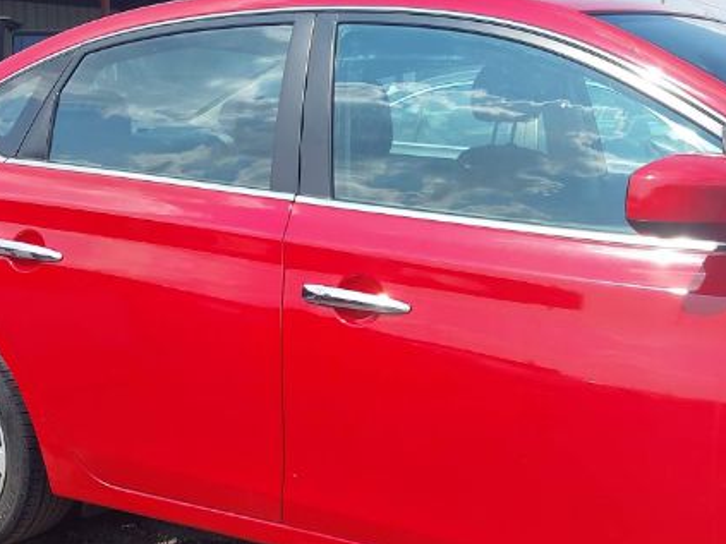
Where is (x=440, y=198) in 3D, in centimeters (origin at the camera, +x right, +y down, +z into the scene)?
(18, -17, 281)

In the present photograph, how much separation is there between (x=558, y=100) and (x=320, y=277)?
2.26 feet

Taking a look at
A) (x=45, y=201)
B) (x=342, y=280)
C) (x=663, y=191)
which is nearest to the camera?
(x=663, y=191)

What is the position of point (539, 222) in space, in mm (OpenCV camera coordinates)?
(393, -110, 2645)

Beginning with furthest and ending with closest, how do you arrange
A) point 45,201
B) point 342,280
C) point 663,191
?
1. point 45,201
2. point 342,280
3. point 663,191

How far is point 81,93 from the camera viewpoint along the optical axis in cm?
355

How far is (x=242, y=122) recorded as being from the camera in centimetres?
317

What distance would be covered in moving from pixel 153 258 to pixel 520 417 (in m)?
1.12

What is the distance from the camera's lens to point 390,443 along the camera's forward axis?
275cm

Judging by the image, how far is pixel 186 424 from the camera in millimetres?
3137

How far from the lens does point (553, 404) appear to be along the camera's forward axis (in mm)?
2509

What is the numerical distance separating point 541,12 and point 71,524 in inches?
91.2

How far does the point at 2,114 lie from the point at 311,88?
1.14 meters

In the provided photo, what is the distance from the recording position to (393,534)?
9.23 ft

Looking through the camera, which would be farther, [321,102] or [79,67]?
[79,67]

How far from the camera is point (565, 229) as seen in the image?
8.53 feet

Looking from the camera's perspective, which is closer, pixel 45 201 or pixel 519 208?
pixel 519 208

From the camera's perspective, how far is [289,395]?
9.51 ft

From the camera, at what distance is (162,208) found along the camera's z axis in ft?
10.4

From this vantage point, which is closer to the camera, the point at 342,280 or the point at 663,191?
the point at 663,191

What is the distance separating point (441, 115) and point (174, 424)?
107cm

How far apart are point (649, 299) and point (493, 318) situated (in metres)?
0.35

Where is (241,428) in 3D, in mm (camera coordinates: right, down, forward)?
(-307, 395, 3023)
